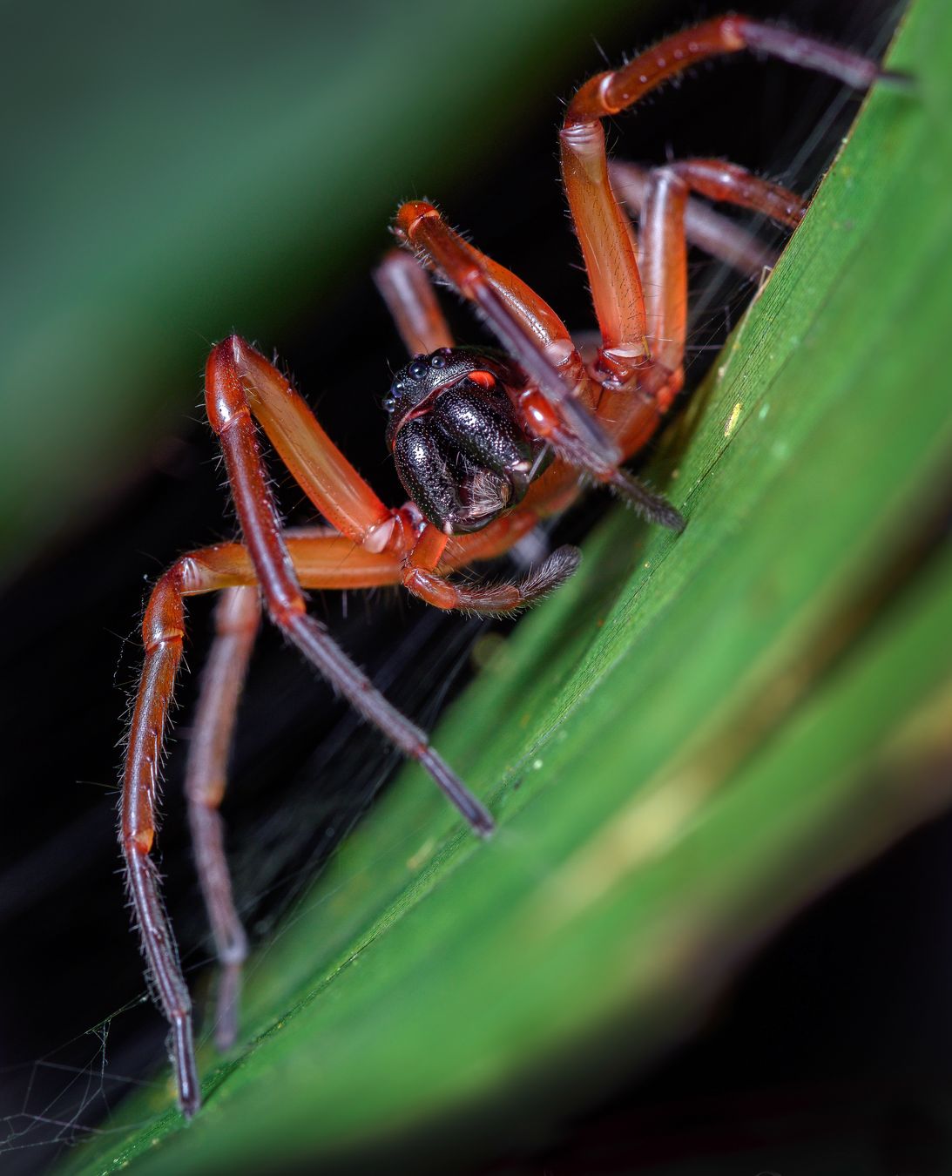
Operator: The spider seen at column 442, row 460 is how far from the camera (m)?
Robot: Roughly 0.035 m
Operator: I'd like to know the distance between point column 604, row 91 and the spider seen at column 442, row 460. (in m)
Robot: Roughly 0.009 m
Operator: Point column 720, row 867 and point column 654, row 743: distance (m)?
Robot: Roughly 0.002 m
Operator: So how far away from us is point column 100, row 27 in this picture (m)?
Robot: Roughly 0.031 m
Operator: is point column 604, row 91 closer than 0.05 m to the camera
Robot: Yes
